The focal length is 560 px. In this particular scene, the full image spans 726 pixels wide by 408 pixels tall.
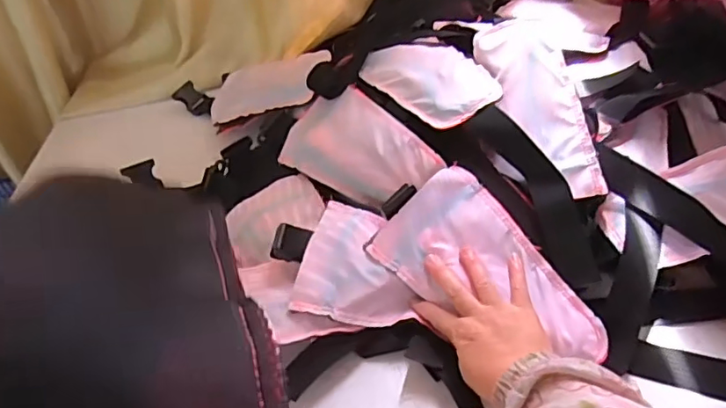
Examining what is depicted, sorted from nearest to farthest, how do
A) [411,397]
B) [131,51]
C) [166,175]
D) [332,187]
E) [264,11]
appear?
[411,397] → [332,187] → [166,175] → [264,11] → [131,51]

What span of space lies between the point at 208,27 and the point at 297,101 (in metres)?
0.330

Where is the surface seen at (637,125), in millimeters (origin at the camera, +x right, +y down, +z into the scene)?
(352, -101, 714)

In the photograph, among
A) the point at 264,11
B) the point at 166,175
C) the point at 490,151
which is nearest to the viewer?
the point at 490,151

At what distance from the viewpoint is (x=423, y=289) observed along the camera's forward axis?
57.7 cm

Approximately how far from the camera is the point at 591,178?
570mm

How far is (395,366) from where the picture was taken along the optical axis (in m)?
0.567

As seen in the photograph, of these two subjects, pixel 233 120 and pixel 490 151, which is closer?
pixel 490 151

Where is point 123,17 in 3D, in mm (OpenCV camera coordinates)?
(-501, -390, 1164)

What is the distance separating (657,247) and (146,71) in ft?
3.057

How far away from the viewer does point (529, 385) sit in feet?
1.376

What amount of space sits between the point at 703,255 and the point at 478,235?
21.7 centimetres

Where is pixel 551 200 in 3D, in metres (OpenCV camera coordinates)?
(0.191, -0.004, 0.565)

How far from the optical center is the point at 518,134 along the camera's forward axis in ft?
1.958

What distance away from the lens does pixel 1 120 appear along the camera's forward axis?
116.4 cm

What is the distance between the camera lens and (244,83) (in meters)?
0.921

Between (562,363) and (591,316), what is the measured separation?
13.1 cm

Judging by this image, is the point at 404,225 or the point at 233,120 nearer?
the point at 404,225

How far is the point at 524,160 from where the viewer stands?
1.943ft

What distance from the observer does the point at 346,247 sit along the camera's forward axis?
59.7 centimetres

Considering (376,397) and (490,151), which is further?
(490,151)

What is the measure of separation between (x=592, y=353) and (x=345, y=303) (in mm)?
242
